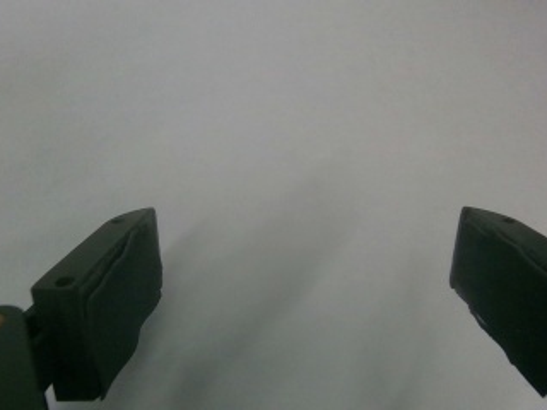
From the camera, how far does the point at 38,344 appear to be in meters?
0.060

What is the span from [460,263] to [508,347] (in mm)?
21

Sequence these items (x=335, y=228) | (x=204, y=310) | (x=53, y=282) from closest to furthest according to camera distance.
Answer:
(x=53, y=282) → (x=204, y=310) → (x=335, y=228)

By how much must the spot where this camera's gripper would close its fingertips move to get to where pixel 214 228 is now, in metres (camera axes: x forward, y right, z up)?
(0.016, -0.029, -0.001)

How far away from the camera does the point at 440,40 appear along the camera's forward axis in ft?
0.654

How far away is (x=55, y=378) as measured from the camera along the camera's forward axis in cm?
6.4

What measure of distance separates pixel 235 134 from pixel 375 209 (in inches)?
2.51

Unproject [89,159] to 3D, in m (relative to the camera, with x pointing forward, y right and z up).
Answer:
(0.126, -0.063, 0.015)

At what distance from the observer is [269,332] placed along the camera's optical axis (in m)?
0.123

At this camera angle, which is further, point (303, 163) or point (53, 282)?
point (303, 163)

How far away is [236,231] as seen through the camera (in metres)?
0.132

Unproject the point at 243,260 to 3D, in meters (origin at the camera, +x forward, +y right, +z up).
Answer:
(0.129, -0.010, -0.019)

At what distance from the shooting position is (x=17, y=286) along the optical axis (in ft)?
0.351

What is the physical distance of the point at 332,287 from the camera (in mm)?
135

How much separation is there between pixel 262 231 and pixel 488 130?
0.429ft

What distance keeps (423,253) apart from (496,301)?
7.1cm

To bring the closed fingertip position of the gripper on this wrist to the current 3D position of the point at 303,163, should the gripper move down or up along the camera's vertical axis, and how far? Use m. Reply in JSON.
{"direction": "up", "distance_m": 0.024}

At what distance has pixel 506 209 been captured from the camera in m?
0.171

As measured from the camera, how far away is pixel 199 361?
0.374 feet

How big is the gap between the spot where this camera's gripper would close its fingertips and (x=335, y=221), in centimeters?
3.5

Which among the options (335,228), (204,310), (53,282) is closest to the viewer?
(53,282)

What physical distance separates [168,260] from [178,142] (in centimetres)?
4.4

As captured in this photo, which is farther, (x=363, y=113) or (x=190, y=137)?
(x=363, y=113)

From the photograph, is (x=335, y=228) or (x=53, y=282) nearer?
(x=53, y=282)

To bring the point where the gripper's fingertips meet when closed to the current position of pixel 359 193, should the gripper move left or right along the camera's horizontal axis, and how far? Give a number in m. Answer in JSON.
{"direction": "right", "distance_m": 0.027}

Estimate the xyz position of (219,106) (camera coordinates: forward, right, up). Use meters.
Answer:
(0.147, -0.021, 0.039)

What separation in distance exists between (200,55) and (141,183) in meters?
0.062
